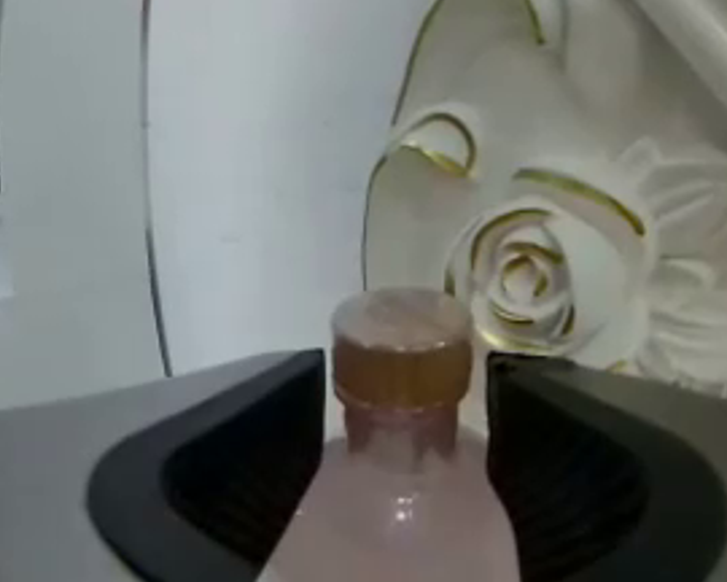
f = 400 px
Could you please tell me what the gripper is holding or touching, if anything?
The gripper's black jaws are on either side of the neck and shoulders of a pale pink bottle, which it appears to be holding.
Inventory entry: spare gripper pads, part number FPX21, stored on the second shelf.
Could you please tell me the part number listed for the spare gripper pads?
The part number listed for the spare gripper pads is FPX21.
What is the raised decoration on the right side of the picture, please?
A white rose with gold trim
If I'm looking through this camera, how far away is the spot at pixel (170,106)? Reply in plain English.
Depth: 577 millimetres.
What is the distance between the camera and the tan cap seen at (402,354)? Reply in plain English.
Maybe 90 millimetres.
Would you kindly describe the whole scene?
A pale pinkish bottle with a brownish-tan cap stands between two black gripper jaws in the foreground. Behind it is a smooth, pale surface with a thin dark curved line on the left, and an ornate white relief of a flower and leaves with gold edging on the right.
